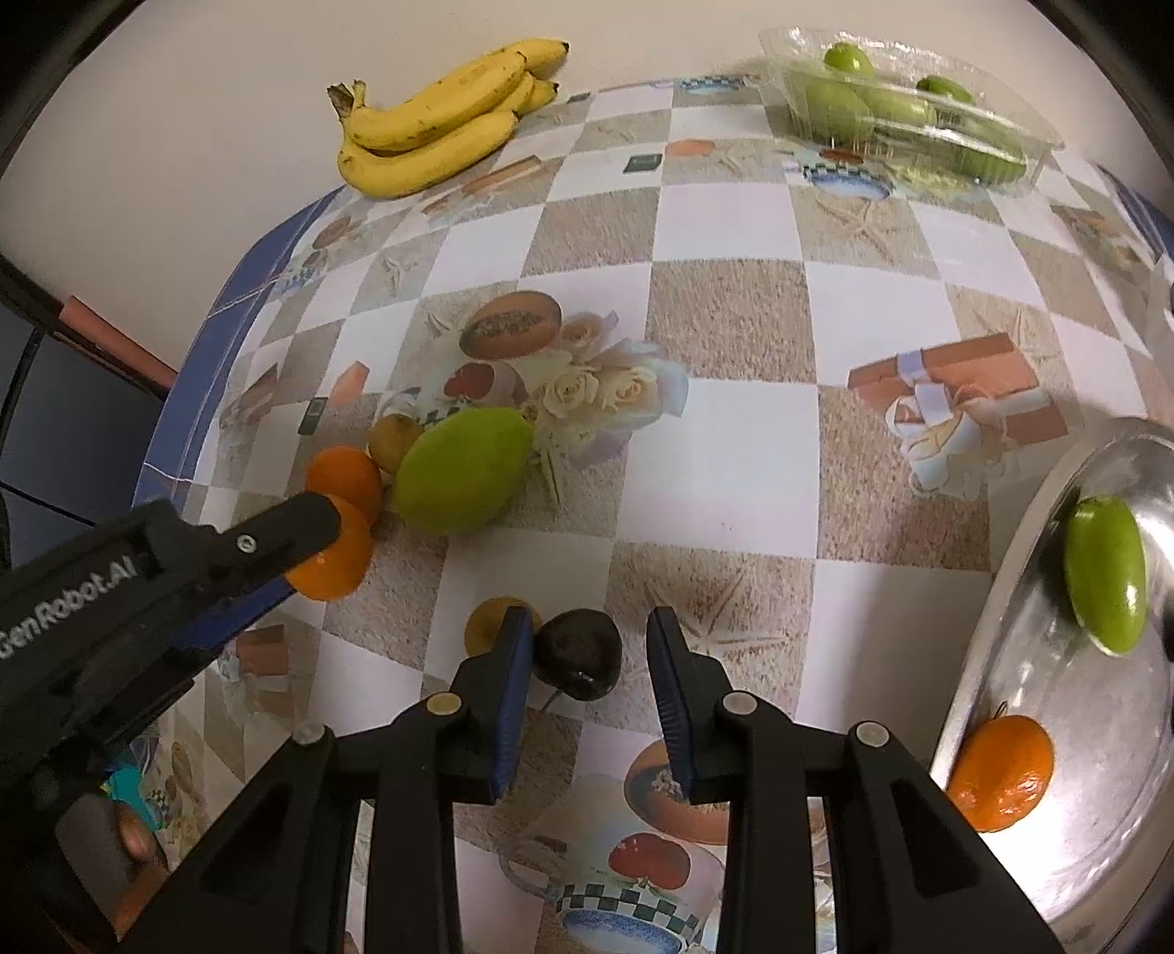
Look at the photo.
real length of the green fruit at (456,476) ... 5.4 centimetres
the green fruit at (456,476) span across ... 3.7 centimetres
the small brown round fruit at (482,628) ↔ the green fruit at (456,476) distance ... 4.9 centimetres
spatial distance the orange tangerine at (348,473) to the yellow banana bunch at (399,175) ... 27.9 centimetres
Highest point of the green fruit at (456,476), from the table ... 3.3 centimetres
